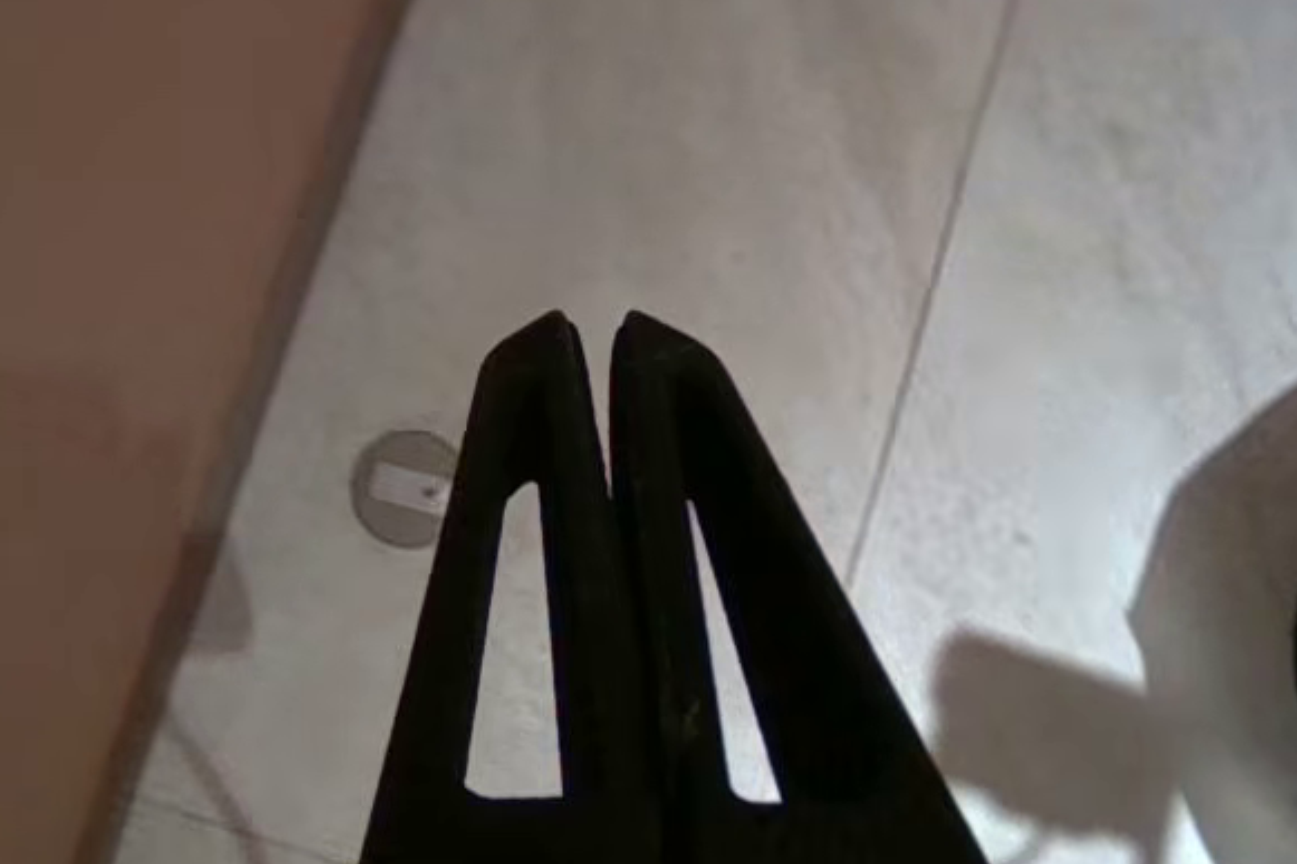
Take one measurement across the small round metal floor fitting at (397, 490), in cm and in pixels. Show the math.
True size ≈ 5.8 cm
Endpoints: (387, 543), (410, 429)
Size in the image = √((410 − 387)² + (543 − 429)²) = 116 px
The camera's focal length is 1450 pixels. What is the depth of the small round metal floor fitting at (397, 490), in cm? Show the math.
Distance from the camera = focal length × true size ÷ size in the image = 1450 × 5.8 ÷ 116 = 72.5 cm
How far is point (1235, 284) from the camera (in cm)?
74.6
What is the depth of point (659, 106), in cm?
75.8
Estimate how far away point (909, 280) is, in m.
0.746
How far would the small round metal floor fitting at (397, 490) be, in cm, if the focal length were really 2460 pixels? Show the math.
Distance from the camera = focal length × true size ÷ size in the image = 2460 × 5.8 ÷ 116 = 123.0 cm
